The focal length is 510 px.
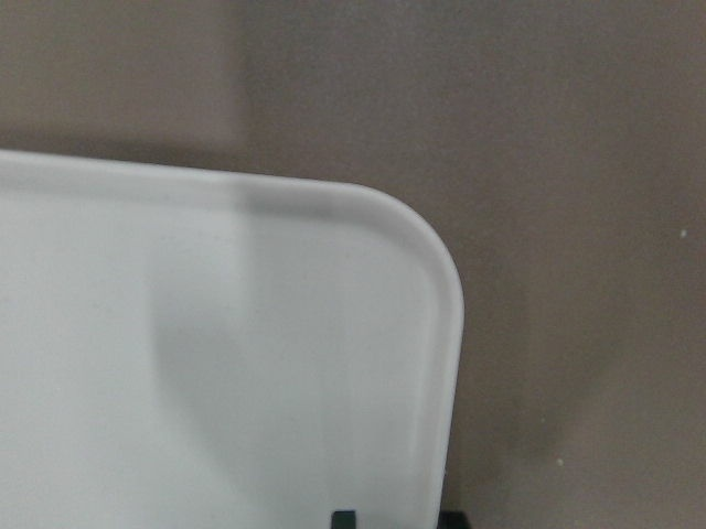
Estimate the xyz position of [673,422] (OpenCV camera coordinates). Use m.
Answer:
(0.094, 0.047, 0.149)

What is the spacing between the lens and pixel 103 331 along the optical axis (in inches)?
6.09

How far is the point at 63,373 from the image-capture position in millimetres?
157

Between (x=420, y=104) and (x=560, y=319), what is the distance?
7.4 centimetres

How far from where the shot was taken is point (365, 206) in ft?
0.477

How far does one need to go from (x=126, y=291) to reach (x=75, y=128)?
50mm

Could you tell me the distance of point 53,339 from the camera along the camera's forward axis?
156 mm

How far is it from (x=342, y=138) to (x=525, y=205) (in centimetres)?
5.6

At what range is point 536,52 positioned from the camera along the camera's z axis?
0.141 metres

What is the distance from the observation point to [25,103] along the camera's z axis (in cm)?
15.0

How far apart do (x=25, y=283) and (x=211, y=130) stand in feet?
0.242

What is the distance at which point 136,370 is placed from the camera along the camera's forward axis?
0.510 ft

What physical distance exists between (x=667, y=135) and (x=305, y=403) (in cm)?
12.9

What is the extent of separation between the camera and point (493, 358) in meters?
0.150

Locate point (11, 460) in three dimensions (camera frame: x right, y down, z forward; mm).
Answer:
(-109, 63, 161)

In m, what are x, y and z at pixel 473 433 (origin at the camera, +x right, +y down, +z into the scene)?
(0.036, 0.051, 0.152)

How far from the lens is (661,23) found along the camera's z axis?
139 mm

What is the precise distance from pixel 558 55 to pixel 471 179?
0.041m
